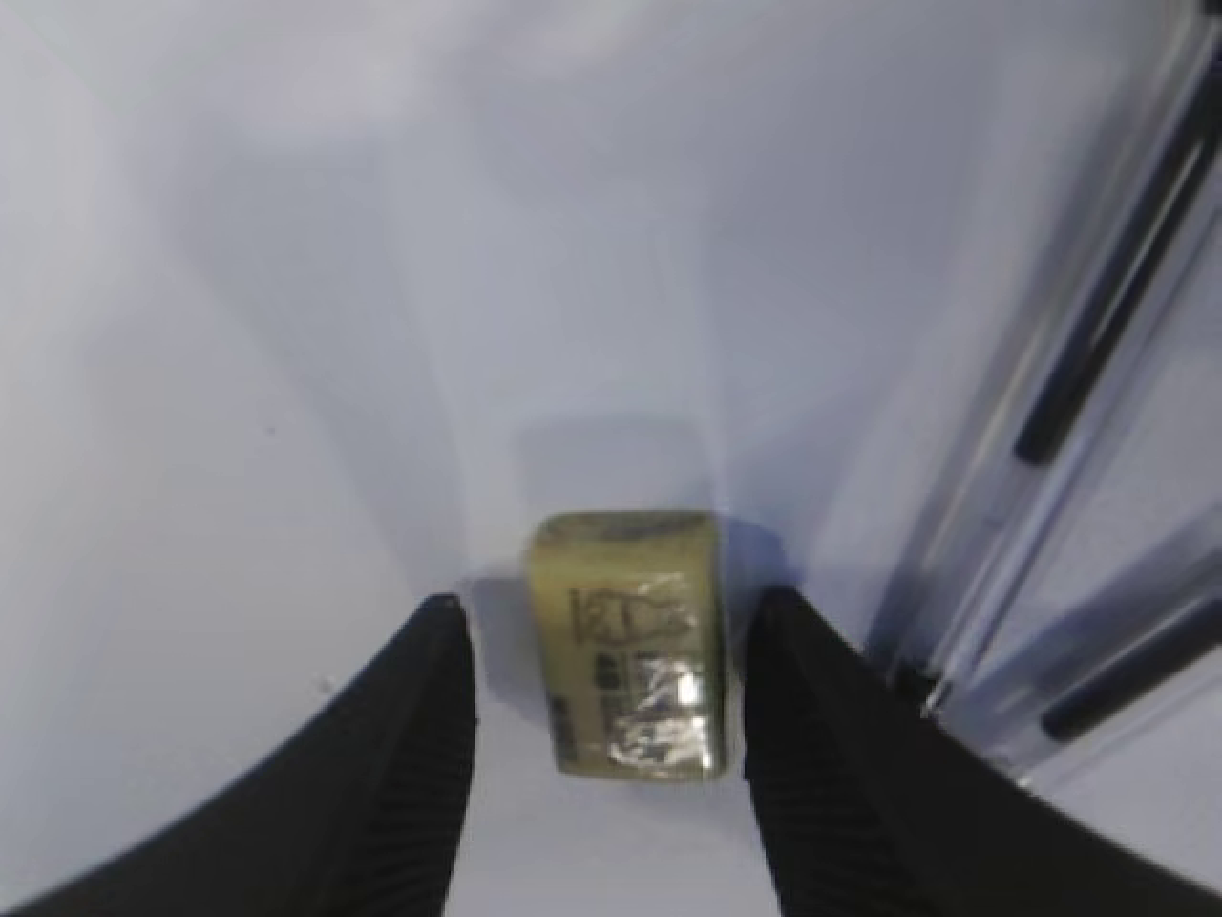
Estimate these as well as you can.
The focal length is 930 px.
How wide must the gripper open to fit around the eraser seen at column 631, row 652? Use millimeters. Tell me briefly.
The eraser seen at column 631, row 652 measures 23 mm across.
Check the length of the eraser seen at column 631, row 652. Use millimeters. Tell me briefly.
In real life, the eraser seen at column 631, row 652 is about 34 mm long.
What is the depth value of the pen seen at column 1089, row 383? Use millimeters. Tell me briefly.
The camera sees the pen seen at column 1089, row 383 at a depth of 101 mm.
